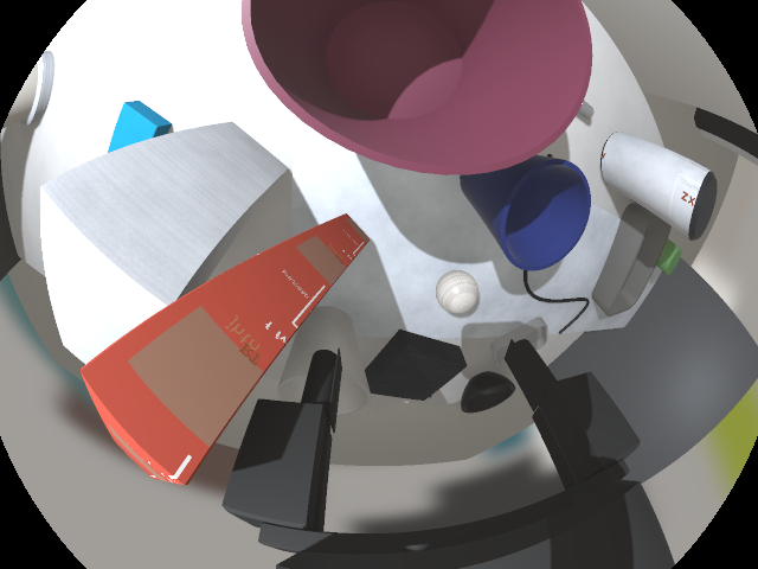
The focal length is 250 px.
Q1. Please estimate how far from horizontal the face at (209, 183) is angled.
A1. Approximately 90°

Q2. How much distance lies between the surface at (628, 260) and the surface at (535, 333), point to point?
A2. Approximately 17.1 centimetres

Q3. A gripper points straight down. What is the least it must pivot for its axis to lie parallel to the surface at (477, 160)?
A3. Approximately 3°

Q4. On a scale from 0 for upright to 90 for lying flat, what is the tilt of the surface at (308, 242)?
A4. Approximately 0°

